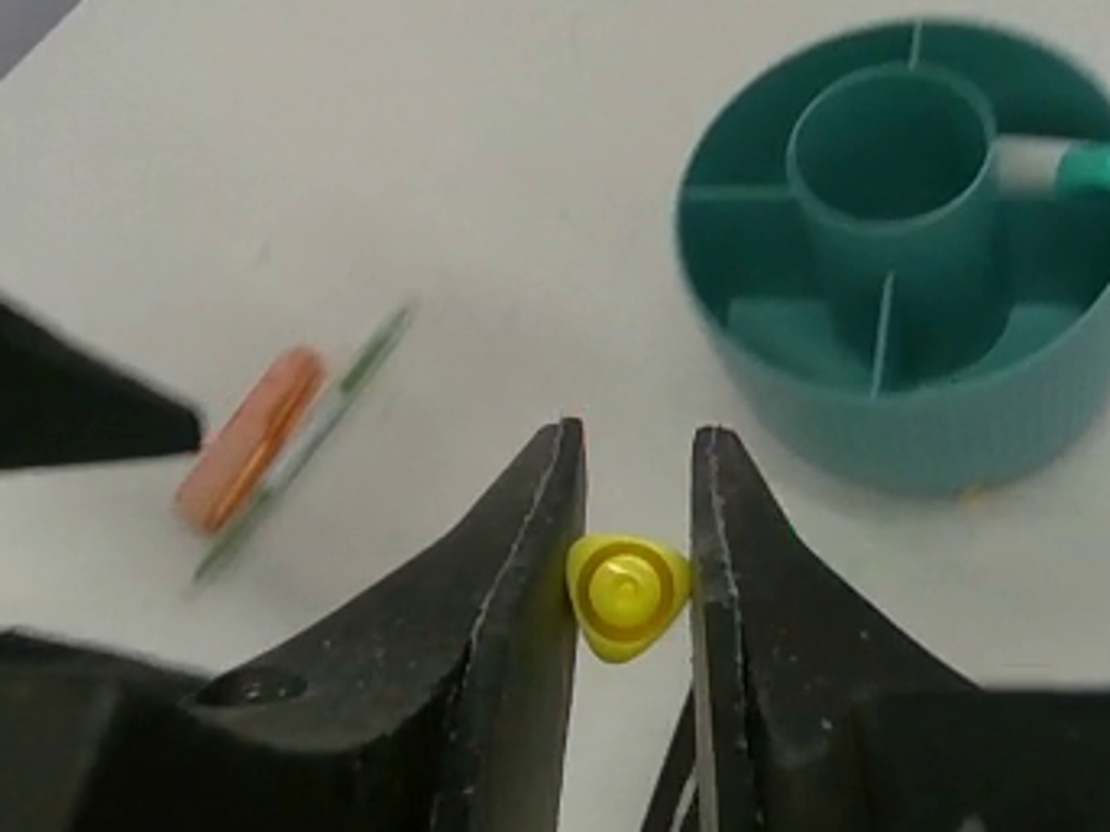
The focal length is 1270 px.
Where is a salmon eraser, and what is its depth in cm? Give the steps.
Location: (250, 438)
Endpoints: (189, 522), (311, 351)
Size in pixels = sqrt((311 - 189)**2 + (522 - 351)**2) = 210 px
Actual size ~ 8.6 cm
Depth = focal length * actual size / size in pixels = 1270 * 8.6 / 210 = 52.0 cm
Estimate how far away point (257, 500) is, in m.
0.52
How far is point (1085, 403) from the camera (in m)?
0.41
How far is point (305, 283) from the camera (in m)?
0.58
